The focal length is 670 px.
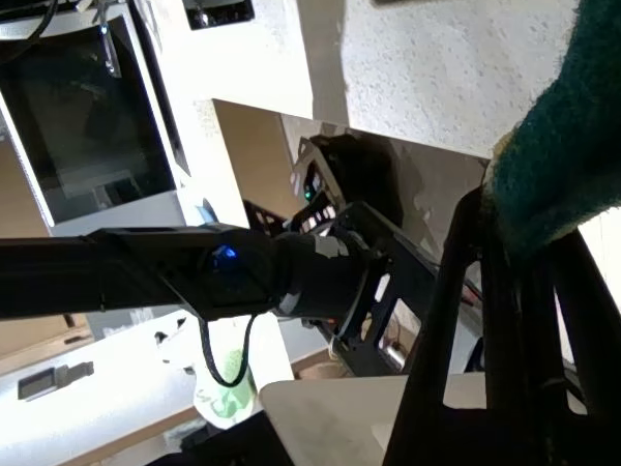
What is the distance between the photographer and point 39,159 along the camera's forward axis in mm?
1456

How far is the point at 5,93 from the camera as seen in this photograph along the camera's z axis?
136.8cm

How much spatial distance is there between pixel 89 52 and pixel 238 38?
2.090 feet

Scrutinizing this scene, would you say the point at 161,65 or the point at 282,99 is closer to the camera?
the point at 282,99

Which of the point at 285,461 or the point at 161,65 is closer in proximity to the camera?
the point at 285,461

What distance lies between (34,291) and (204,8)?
20.57 inches

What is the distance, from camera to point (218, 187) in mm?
1395

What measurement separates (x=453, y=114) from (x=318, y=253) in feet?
0.862

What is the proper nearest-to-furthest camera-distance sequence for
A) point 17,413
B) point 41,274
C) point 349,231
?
point 41,274, point 349,231, point 17,413

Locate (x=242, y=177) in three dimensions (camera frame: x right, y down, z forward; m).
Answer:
(-0.120, -0.104, 1.315)

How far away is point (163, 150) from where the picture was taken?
1553 millimetres

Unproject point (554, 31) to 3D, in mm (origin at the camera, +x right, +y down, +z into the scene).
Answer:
(118, -99, 312)

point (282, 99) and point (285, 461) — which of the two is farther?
point (282, 99)

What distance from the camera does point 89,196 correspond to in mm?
1533

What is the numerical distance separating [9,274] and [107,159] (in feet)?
3.272

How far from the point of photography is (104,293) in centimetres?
57.8

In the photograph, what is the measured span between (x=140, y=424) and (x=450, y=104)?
3.225 m

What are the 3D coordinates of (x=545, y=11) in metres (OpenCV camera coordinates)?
(0.115, -0.109, 0.313)

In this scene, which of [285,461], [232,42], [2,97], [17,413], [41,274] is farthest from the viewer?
[17,413]

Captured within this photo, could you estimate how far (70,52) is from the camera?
4.508 ft

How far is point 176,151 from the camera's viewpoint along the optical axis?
5.080 ft

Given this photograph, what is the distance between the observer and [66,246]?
0.566 metres

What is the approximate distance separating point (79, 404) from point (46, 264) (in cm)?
307.6
